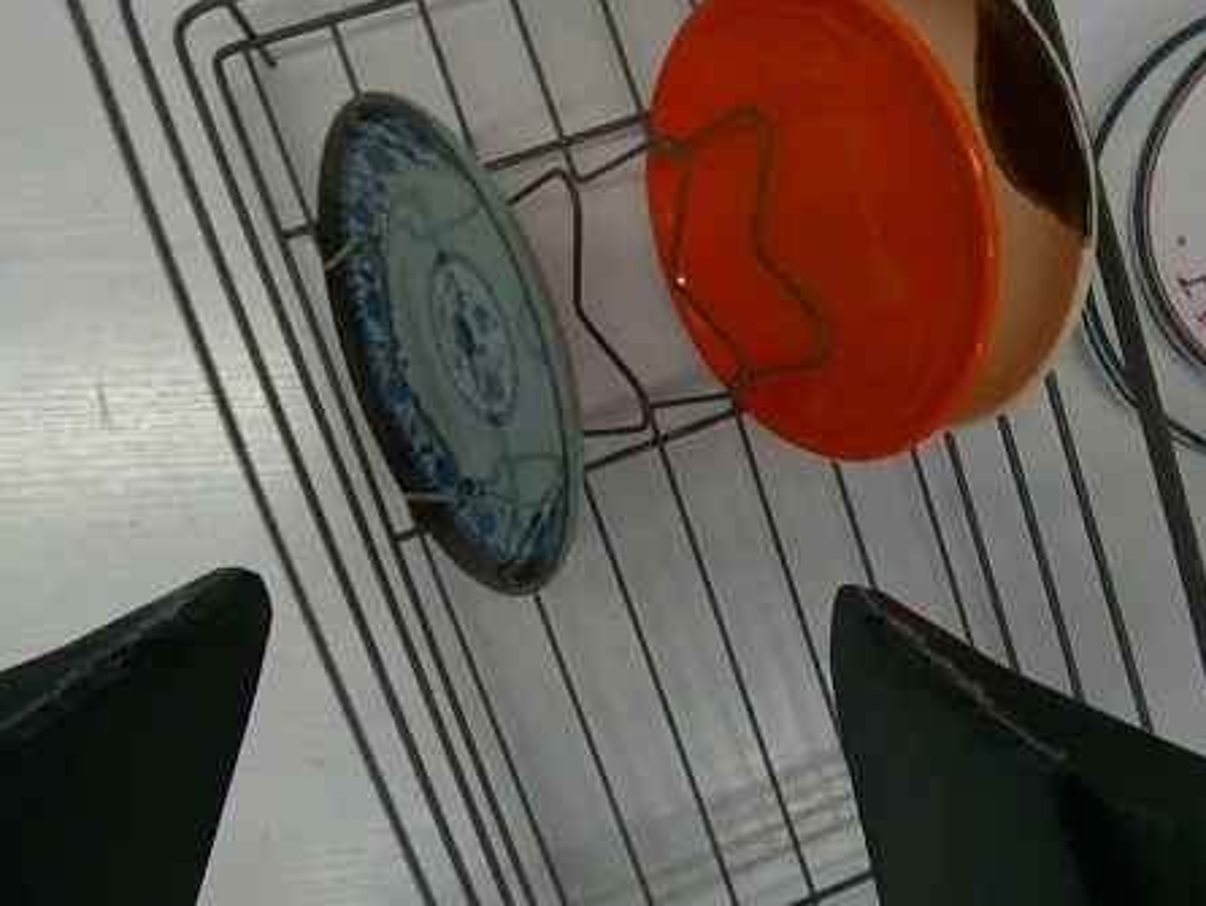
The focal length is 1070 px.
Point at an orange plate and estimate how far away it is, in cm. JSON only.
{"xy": [874, 223], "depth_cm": 29.4}
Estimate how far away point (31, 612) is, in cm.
37.2
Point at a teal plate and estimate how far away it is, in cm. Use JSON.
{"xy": [509, 420], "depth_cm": 28.3}
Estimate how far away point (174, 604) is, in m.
0.129
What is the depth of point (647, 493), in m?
0.399
